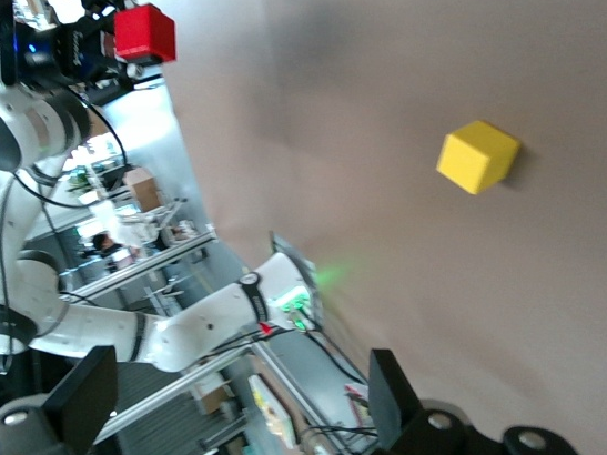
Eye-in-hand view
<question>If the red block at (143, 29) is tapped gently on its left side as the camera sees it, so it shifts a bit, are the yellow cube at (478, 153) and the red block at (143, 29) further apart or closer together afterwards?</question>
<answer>closer together</answer>
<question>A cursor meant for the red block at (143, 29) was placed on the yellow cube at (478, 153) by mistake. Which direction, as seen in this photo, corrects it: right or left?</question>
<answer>left</answer>
